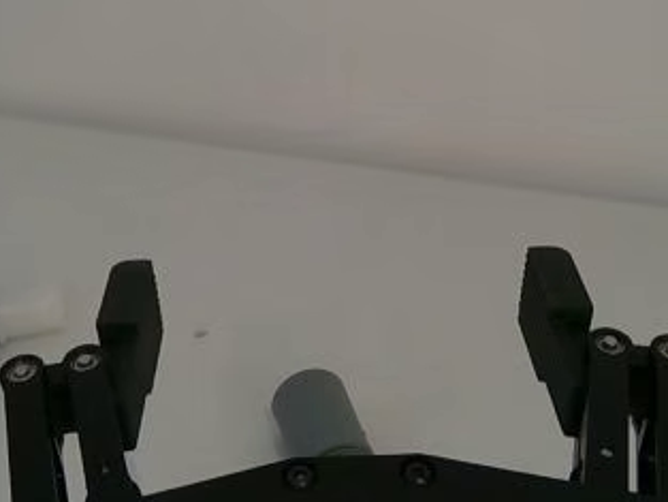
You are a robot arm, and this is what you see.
Measure the straight-line distance from the point at (626,48) to the point at (470,161). Answer in centimeters. Round it.
10 centimeters
Can you see whether the point at (626,48) or the point at (33,133) is farther from the camera?
the point at (33,133)
Farther one, the point at (564,7) or the point at (301,120)?
the point at (301,120)
How far back from the lens is the point at (470,161)? Answer in centimeters. Round it.
45 centimeters
Which is further off, the point at (11,336) or the point at (370,103)?
the point at (370,103)
Estimate the real-world distance between the point at (11,336) and the point at (370,103). Answer in centimeters. Round it.
22 centimeters
